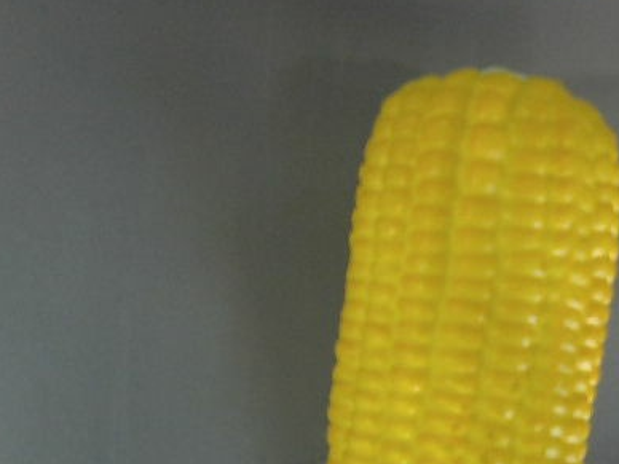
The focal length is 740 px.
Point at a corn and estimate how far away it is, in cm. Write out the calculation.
Position in the image: (487, 228)
Endpoints: (334, 385), (588, 417)
Apparent size = √((588 - 334)² + (417 - 385)²) = 256 px
True size ≈ 4.8 cm
Distance from the camera = focal length × true size / apparent size = 740 × 4.8 / 256 = 13.9 cm
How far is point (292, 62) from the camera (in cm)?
16.8
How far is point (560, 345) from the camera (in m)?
0.132
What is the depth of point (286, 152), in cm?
17.1
